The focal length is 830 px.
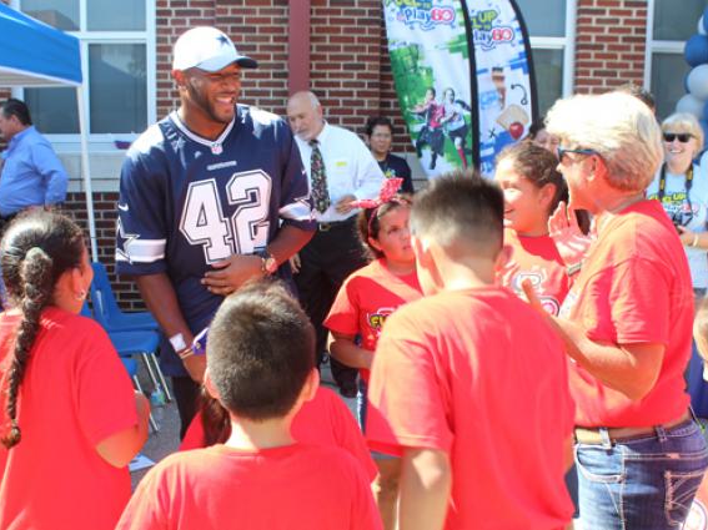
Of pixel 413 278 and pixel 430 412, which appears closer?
pixel 430 412

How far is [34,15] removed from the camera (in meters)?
7.44

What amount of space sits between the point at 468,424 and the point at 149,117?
6.63m

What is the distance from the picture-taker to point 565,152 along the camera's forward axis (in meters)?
2.12

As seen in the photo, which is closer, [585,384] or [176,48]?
[585,384]

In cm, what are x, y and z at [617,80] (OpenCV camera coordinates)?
(243, -171, 768)

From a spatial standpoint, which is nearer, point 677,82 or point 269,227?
point 269,227

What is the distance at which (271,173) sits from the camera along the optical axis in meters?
2.84

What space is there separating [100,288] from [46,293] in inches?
160

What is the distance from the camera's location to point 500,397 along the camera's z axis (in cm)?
164

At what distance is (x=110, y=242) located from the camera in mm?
7649

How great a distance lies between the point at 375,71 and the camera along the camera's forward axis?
7418mm

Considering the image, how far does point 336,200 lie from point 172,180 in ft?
10.8

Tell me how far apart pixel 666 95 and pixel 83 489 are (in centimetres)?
735

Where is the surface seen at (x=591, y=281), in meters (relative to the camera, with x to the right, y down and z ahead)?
(0.58, 0.04, 2.03)

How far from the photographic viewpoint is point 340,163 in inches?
234

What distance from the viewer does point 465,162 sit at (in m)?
6.99

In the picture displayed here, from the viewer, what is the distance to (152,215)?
270 centimetres

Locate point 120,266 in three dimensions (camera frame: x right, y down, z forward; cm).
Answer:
(-77, 0, 271)

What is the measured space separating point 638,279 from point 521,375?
1.56ft

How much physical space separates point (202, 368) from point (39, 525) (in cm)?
72

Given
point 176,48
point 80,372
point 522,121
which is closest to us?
point 80,372

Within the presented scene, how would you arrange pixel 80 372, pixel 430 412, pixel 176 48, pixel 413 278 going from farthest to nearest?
pixel 413 278 > pixel 176 48 > pixel 80 372 > pixel 430 412
